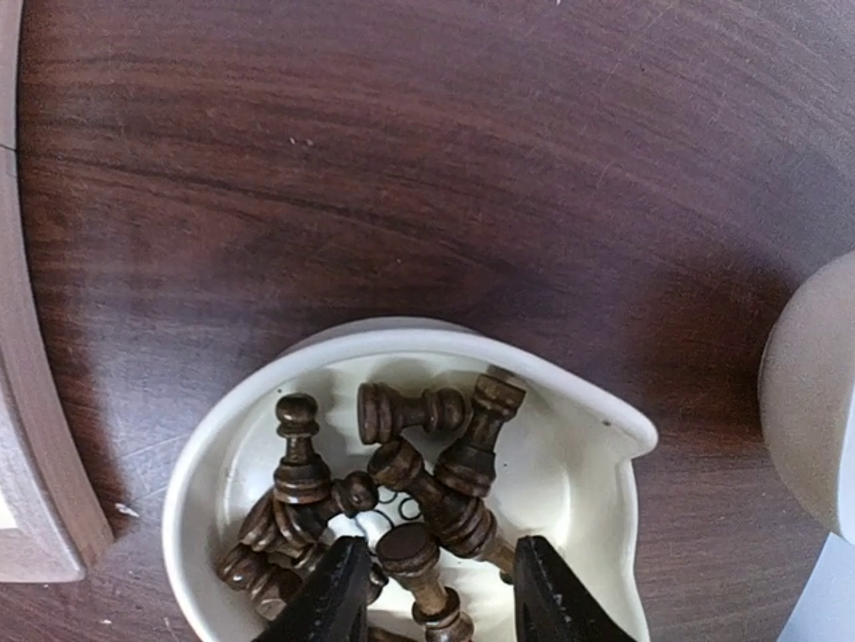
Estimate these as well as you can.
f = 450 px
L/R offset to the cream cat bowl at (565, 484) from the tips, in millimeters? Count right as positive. +39
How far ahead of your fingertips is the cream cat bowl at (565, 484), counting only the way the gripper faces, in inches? 1.4
